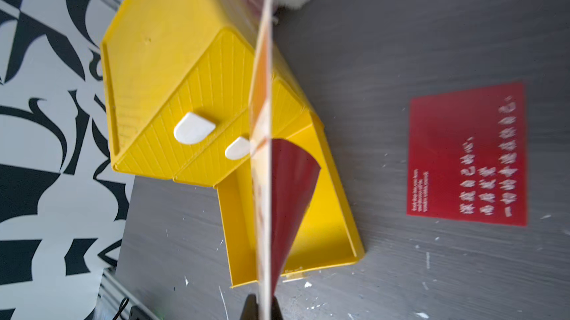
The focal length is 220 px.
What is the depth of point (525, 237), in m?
0.211
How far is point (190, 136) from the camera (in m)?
0.232
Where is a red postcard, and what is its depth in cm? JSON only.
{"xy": [467, 135], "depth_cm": 24.7}
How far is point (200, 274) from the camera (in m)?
0.457
